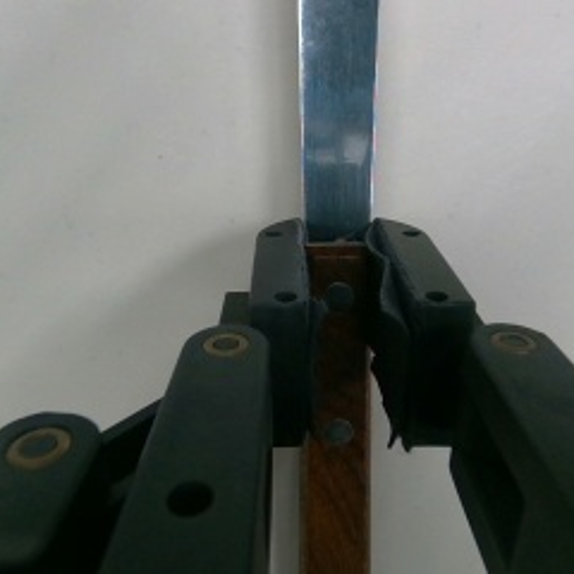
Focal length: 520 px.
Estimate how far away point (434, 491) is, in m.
0.126
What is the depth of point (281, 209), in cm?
10.4
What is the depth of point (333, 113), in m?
0.098
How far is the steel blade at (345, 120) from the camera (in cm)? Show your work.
Actual size ≈ 1.3 cm
Edges: (302, 120), (371, 120)
Apparent size = 371 - 302 = 69 px
Depth = focal length · actual size / apparent size = 520 · 1.3 / 69 = 9.8 cm
